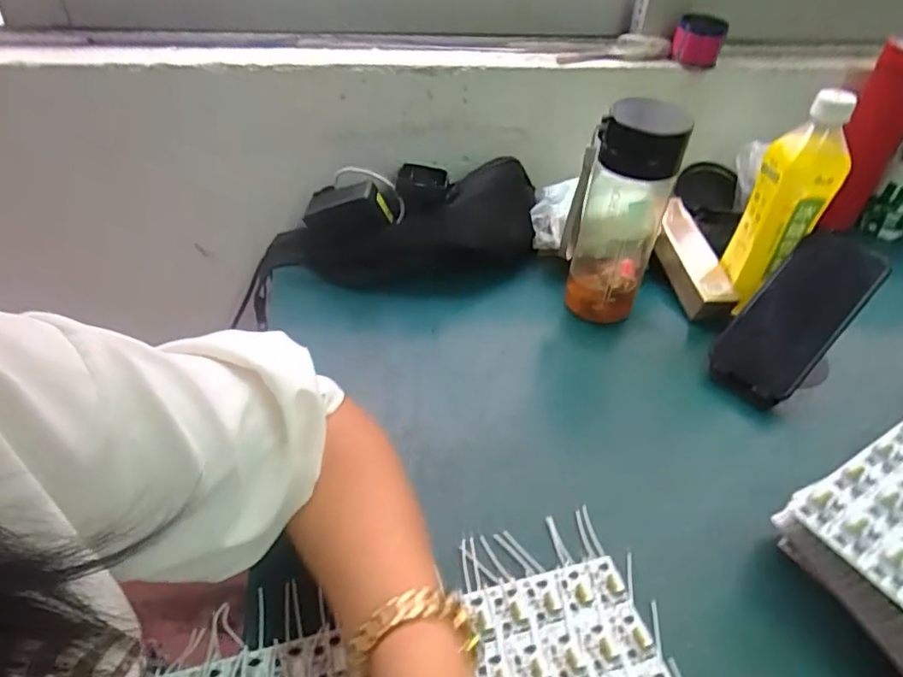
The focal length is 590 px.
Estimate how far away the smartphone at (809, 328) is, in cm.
52.6
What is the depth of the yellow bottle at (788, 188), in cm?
53.6
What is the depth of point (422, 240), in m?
0.59
